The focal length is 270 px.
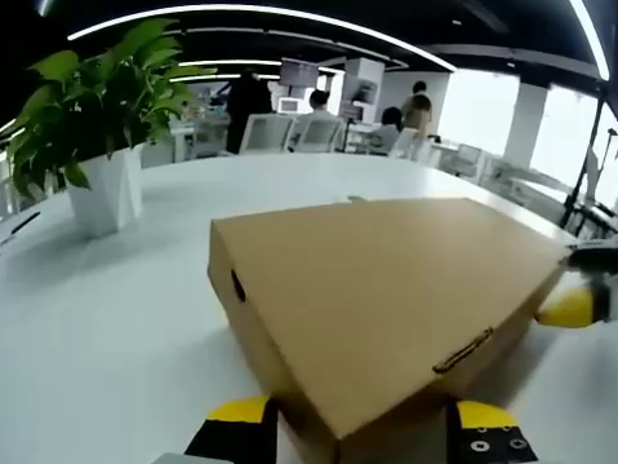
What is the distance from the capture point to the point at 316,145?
8.720 ft

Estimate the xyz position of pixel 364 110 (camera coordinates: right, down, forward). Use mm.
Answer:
(692, -1719, 3512)

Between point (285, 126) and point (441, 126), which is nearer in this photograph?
point (285, 126)

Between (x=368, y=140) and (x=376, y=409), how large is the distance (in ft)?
11.02

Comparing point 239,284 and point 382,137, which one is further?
point 382,137

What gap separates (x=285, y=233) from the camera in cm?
15.2

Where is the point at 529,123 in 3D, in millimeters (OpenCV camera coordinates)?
(3456, -2019, 3183)

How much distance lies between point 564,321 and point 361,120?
384.8 centimetres

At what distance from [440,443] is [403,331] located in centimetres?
10.7

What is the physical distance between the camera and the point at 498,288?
117mm

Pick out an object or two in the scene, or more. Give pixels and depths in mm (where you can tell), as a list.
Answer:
- shoe box (376, 310): 102 mm
- white counter (92, 349)

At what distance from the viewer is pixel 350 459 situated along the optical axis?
0.07m

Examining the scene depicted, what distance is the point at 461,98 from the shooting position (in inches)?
166.83

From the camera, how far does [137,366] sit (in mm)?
166

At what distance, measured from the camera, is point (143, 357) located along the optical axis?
0.17 metres

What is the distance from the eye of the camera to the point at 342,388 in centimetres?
7.2

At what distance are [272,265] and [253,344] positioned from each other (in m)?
0.04

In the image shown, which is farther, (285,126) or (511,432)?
(285,126)
